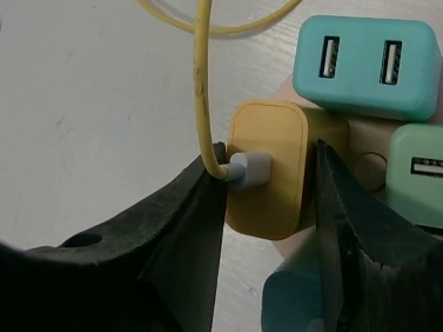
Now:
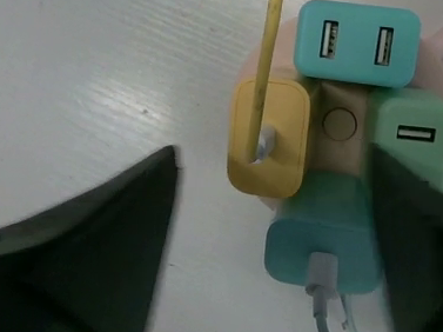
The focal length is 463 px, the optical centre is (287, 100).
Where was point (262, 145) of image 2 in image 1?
moved
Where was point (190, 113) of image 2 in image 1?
hidden
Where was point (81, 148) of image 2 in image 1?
hidden
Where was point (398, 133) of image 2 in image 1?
moved
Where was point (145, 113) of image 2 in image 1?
hidden
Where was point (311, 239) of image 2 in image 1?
moved
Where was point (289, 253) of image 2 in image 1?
moved
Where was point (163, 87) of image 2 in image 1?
hidden
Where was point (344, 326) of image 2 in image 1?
out of view
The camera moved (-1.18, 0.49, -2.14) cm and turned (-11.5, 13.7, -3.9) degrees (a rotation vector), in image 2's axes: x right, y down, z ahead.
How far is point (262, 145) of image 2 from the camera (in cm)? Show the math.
Match in image 1: it moved, so can't triangulate
Depth ~ 15.2 cm
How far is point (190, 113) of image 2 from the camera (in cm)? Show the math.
Match in image 1: hidden, so can't triangulate
Depth ~ 23.8 cm
